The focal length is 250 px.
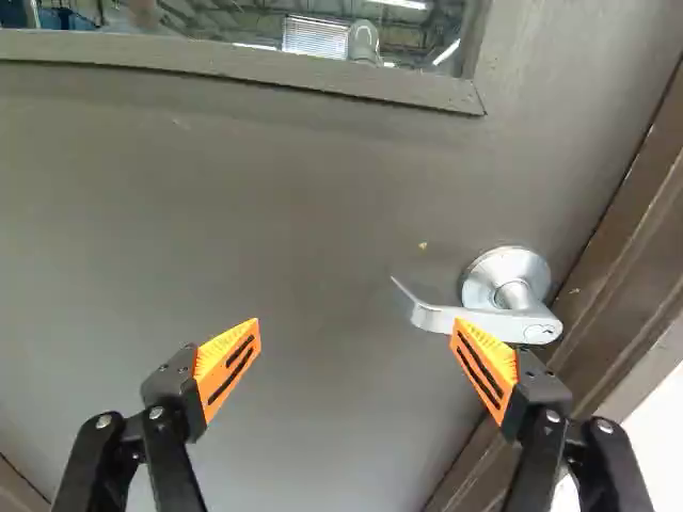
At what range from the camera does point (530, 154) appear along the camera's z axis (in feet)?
0.69

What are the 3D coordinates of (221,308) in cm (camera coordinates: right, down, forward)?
(-14.7, 4.8, 29.1)

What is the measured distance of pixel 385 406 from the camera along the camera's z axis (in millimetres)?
363

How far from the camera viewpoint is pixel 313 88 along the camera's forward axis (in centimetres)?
19.1

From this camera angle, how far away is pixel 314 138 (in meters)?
0.21

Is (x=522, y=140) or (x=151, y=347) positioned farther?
(x=151, y=347)

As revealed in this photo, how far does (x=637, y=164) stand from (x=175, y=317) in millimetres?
477

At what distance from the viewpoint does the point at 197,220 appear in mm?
245

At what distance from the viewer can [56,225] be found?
0.832 ft

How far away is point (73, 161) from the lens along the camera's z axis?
22.5cm

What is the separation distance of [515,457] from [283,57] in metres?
0.49

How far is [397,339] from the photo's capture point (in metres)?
0.31

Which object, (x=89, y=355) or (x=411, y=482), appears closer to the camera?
(x=89, y=355)

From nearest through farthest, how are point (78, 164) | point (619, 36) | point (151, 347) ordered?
1. point (619, 36)
2. point (78, 164)
3. point (151, 347)

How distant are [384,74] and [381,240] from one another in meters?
0.13

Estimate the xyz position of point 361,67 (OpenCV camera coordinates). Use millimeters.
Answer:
(8, -145, 184)

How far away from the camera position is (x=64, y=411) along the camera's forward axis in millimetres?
403

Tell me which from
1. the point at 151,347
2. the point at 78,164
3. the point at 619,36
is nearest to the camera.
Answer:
the point at 619,36

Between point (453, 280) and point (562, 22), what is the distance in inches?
8.40

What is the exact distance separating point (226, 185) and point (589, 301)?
0.35m

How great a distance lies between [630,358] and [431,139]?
248 millimetres

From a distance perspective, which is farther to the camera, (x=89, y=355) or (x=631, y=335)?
(x=89, y=355)

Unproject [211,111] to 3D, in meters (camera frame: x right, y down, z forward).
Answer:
(-0.112, -0.125, 0.204)
